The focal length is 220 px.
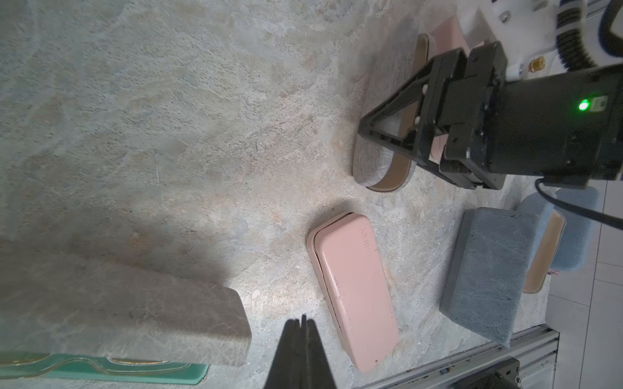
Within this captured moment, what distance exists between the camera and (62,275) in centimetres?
11.5

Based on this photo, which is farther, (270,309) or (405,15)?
(405,15)

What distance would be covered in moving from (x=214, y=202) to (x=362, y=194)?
6.46 inches

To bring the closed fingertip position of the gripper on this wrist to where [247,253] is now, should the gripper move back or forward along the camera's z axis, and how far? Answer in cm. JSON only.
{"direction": "forward", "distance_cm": 11.2}

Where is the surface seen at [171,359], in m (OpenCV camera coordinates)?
(-0.067, 0.075, 0.111)

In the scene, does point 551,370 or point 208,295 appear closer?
point 208,295

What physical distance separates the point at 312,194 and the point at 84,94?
193mm

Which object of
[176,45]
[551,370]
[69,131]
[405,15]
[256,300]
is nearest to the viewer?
[69,131]

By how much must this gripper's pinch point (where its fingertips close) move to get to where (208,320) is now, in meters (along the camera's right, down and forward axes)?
(-0.056, 0.014, 0.034)

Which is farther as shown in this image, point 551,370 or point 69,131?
point 551,370

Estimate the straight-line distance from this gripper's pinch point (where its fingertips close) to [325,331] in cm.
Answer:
17.9

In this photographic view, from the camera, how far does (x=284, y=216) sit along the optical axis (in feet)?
0.721

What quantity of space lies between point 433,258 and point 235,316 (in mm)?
295

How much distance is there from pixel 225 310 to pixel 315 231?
0.107 m

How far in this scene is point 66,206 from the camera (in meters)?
0.152

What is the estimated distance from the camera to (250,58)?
0.646ft

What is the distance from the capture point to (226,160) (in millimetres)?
194

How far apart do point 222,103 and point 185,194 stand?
0.261 feet

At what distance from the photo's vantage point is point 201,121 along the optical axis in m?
0.184

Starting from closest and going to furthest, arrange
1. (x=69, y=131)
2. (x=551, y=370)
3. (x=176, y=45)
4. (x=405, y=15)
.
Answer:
(x=69, y=131) → (x=176, y=45) → (x=405, y=15) → (x=551, y=370)

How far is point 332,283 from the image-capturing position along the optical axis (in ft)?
0.708

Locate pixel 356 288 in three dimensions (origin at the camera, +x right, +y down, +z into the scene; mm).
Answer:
(56, 82, 227)

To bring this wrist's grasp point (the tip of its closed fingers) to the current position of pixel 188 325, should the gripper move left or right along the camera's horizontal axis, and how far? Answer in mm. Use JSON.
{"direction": "left", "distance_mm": 62}

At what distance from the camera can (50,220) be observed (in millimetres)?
149

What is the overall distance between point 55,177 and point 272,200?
155 mm

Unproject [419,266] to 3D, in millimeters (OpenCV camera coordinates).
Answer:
(167, 84, 309)

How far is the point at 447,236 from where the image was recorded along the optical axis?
0.329 meters
